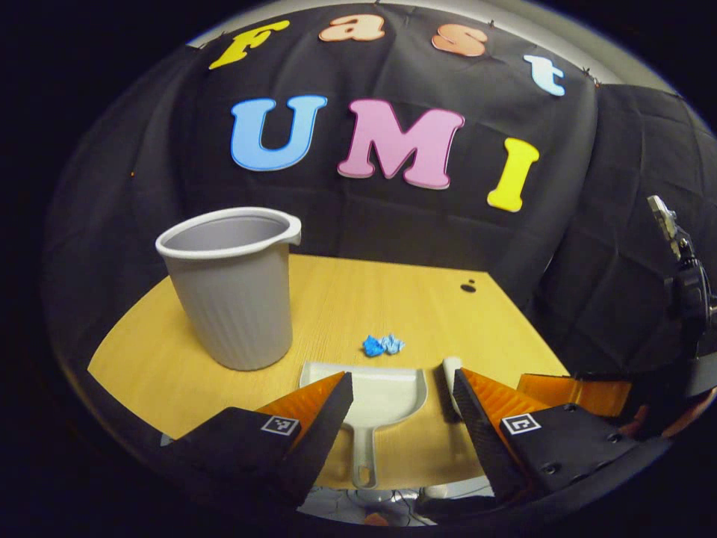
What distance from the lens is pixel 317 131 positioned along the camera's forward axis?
0.468 meters

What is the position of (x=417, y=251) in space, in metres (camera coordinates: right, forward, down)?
(0.161, 0.636, -0.055)

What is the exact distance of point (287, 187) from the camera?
1.773 feet

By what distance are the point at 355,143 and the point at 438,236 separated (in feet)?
1.149

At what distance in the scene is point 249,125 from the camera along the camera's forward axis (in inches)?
17.56

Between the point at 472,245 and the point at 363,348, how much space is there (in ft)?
1.510

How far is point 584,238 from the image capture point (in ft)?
1.692

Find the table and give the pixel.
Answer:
(385, 298)

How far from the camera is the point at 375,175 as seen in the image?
0.524 meters

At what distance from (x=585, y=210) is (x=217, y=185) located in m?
1.160

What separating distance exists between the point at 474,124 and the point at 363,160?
0.310 meters

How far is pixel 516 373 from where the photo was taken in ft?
1.008

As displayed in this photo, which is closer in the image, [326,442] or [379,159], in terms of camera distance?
[326,442]

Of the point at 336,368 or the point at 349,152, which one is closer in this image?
the point at 336,368

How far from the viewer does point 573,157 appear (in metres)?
0.444

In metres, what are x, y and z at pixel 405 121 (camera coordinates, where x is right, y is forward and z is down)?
(0.091, 0.450, -0.397)

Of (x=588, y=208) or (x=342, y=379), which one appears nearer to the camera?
(x=342, y=379)

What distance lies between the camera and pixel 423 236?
0.610 meters
